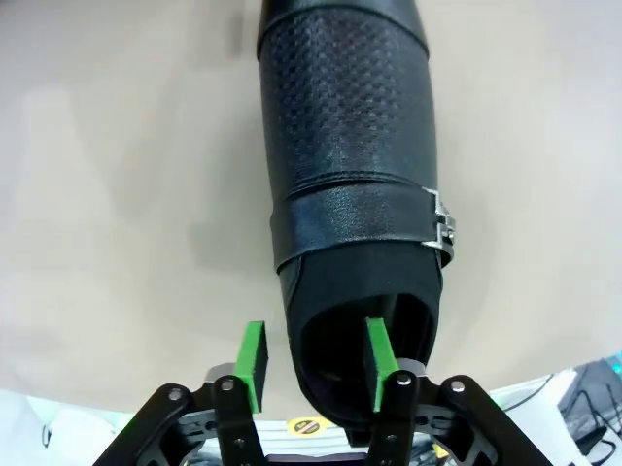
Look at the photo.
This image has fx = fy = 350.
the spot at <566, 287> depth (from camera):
26 centimetres
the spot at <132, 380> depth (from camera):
26 centimetres
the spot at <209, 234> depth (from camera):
21 centimetres
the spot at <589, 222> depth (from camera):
23 centimetres
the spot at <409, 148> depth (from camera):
13 centimetres
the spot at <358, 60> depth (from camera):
12 centimetres
